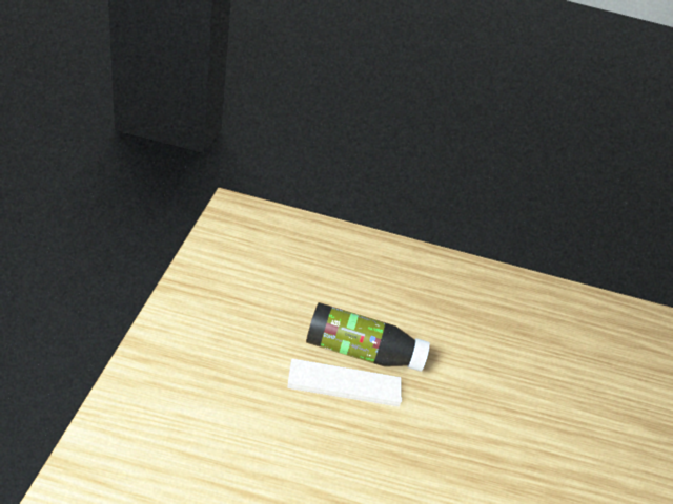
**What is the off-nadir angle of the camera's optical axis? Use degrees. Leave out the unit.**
51

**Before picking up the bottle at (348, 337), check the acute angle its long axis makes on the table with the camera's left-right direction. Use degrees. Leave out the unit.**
13

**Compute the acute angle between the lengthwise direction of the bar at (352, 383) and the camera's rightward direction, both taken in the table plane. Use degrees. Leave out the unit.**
4

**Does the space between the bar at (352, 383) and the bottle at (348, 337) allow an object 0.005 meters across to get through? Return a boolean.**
True

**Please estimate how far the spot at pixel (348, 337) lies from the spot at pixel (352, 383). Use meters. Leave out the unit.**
0.043

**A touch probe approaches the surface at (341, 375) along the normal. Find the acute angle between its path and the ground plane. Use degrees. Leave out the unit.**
90

